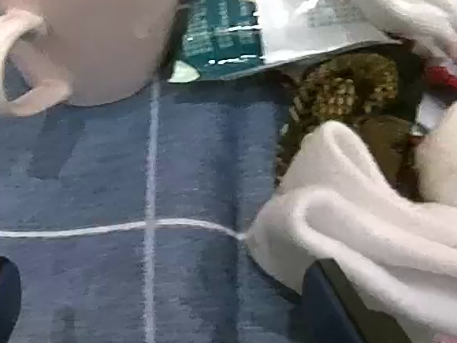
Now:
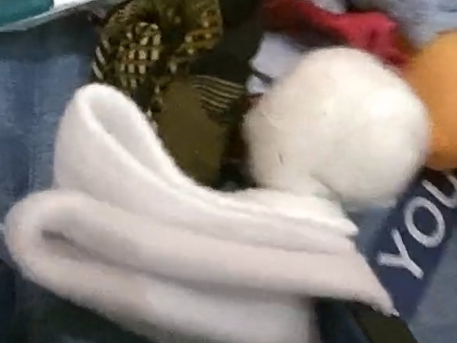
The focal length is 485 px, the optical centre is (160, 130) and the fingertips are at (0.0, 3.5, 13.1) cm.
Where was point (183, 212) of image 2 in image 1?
[393, 214]
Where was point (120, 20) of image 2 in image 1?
[317, 76]
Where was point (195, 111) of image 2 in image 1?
[382, 144]
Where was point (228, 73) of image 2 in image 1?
[405, 116]
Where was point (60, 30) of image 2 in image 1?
[256, 82]
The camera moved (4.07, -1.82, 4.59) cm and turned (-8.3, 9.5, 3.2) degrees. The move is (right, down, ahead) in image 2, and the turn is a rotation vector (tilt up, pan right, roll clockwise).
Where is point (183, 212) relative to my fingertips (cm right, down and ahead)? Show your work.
Same point in image 1: (393, 214)
Lens distortion: too large to triangulate
Depth by eye ≈ 9.1 cm
Right of the camera = (x - centre x) · depth / focal length = (183 - 160) · 9.1 / 485 = 0.4 cm
Down from the camera = (y - centre y) · depth / focal length = (212 - 130) · 9.1 / 485 = 1.5 cm
Offset = (right, down, depth) - fingertips = (0.4, 1.5, 9.1) - (0.0, 3.5, 13.1) = (0.4, -2.0, -4.0) cm
Between the fingers? no
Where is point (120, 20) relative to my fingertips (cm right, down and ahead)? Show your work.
Same point in image 1: (317, 76)
Lens distortion: too large to triangulate
Depth by eye ≈ 13.8 cm
Right of the camera = (x - centre x) · depth / focal length = (120 - 160) · 13.8 / 485 = -1.1 cm
Down from the camera = (y - centre y) · depth / focal length = (20 - 130) · 13.8 / 485 = -3.1 cm
Offset = (right, down, depth) - fingertips = (-1.1, -3.1, 13.8) - (0.0, 3.5, 13.1) = (-1.1, -6.6, 0.7) cm
Between the fingers? no
